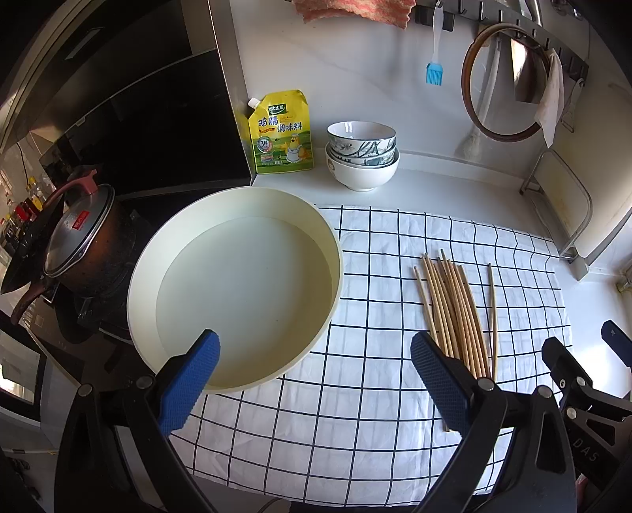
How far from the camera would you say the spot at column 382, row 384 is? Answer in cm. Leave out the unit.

25.5

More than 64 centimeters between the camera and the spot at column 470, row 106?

no

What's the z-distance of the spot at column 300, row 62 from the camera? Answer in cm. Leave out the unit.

32.8

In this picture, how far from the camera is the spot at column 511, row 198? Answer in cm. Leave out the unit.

43.1

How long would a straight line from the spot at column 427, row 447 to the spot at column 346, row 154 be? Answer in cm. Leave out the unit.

43.3

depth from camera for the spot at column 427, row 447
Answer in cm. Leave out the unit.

20.2

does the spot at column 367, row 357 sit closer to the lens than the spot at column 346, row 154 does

yes

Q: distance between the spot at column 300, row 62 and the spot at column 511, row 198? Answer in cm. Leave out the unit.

56.0

